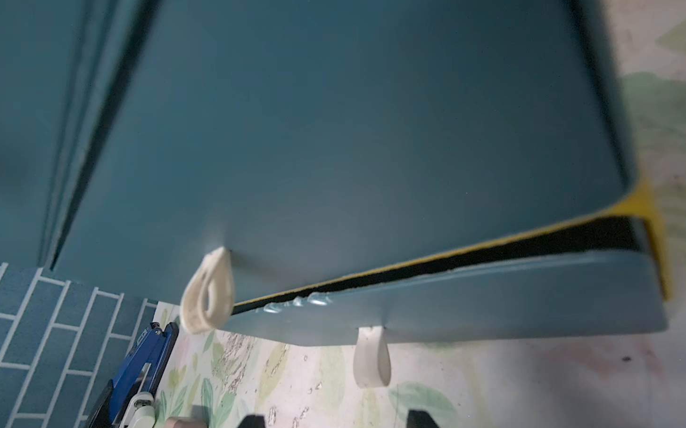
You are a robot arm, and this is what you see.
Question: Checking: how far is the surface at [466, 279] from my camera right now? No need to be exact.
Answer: 3 inches

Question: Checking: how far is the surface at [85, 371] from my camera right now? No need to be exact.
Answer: 20 inches

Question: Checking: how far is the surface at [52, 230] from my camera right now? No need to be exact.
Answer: 3 inches

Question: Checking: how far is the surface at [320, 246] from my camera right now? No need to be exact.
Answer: 3 inches

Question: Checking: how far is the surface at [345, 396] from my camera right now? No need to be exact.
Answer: 7 inches

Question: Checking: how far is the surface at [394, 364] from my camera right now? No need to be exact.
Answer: 6 inches

